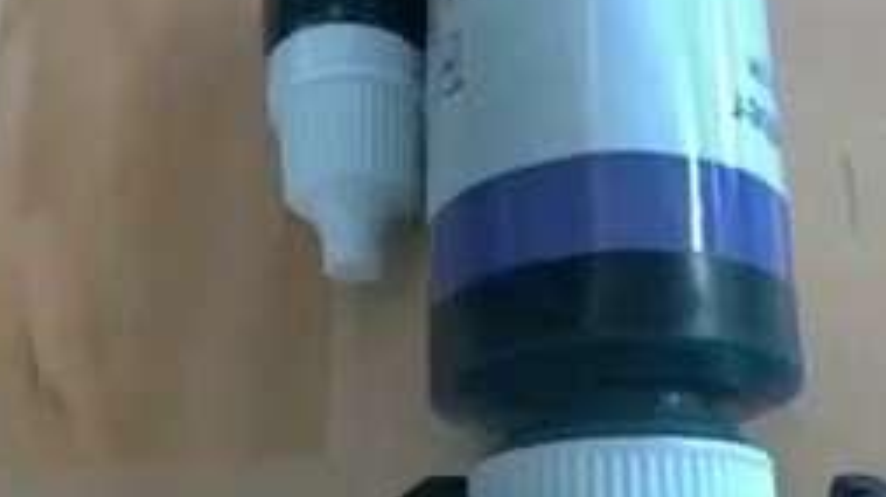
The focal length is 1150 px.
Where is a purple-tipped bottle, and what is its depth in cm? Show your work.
Location: (614, 295)
Edge pixels: (431, 340), (795, 332)
Span in the image = sqrt((795 - 431)^2 + (340 - 332)^2) = 364 px
Real span ≈ 3.1 cm
Depth = focal length * real span / span in the image = 1150 * 3.1 / 364 = 9.8 cm
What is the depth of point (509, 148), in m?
0.097
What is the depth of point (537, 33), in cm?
10.0
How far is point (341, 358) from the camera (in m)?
0.129
